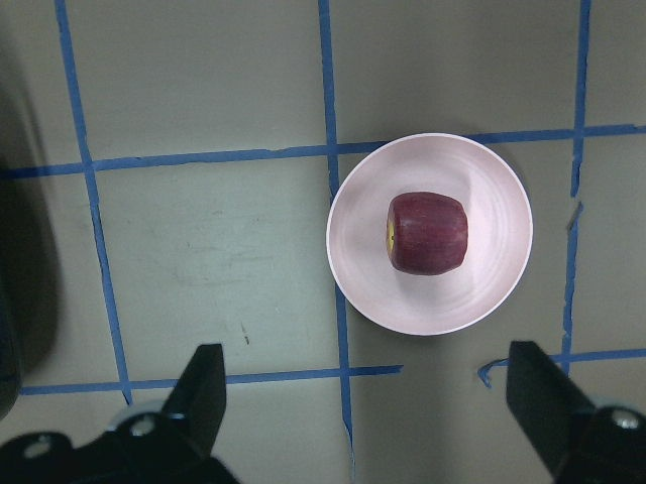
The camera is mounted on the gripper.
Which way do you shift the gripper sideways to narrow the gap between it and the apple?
Right

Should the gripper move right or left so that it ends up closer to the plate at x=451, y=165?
Right

